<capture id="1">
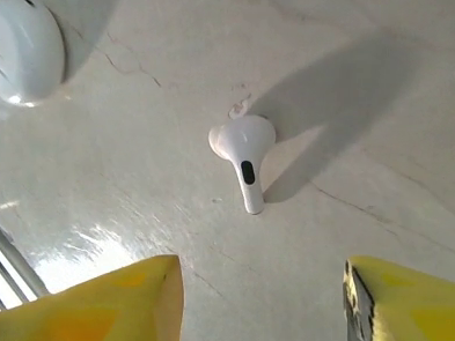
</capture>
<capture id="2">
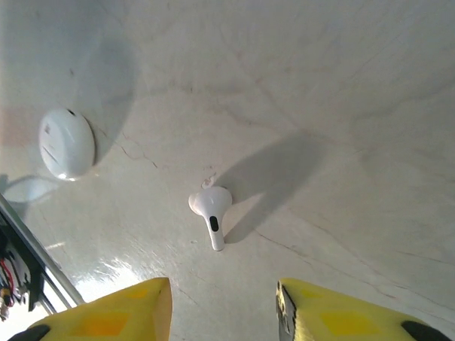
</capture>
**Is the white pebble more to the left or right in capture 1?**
left

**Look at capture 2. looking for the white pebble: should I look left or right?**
left

